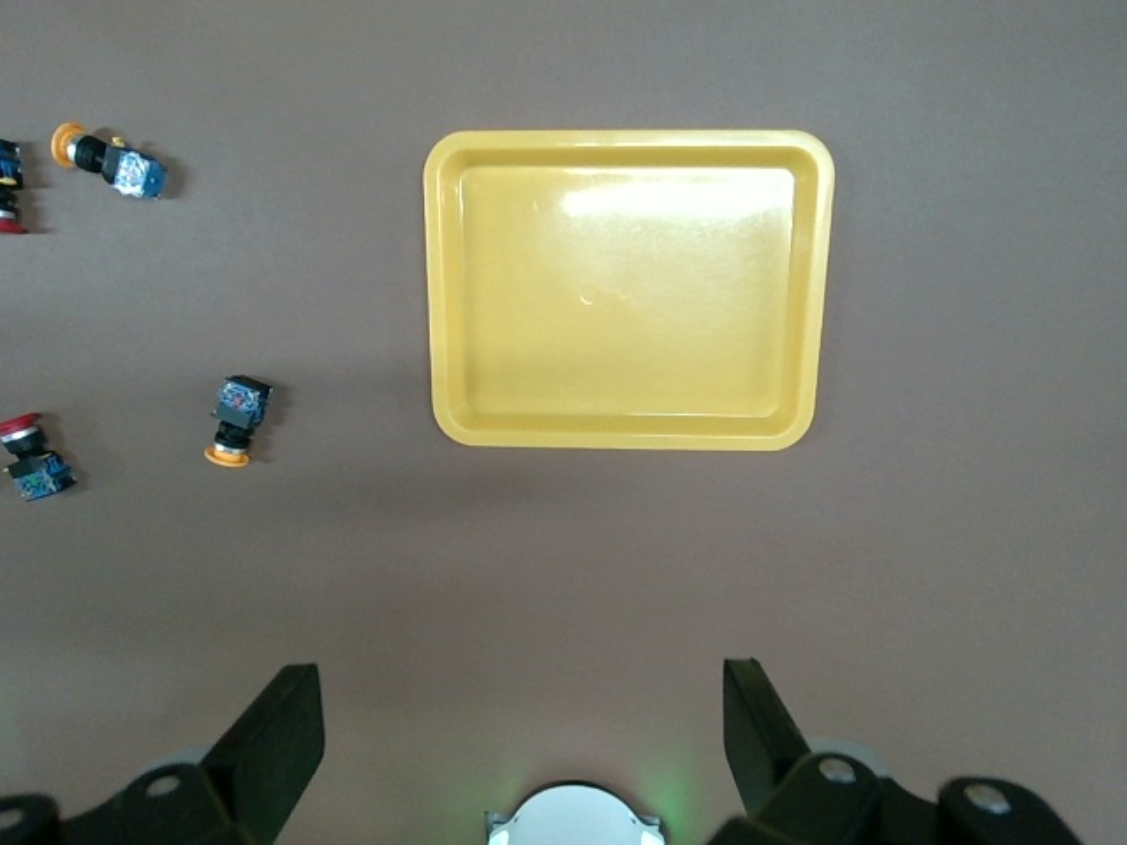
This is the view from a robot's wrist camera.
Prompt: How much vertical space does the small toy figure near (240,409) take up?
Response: Approximately 3.0 centimeters

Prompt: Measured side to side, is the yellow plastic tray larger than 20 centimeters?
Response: Yes

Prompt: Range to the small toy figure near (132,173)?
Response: Approximately 57.0 centimeters

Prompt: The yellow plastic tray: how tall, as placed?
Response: Approximately 2.7 centimeters

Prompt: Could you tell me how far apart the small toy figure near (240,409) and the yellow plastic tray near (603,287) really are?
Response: Approximately 34.3 centimeters

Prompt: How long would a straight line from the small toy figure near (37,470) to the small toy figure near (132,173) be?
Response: Approximately 30.0 centimeters

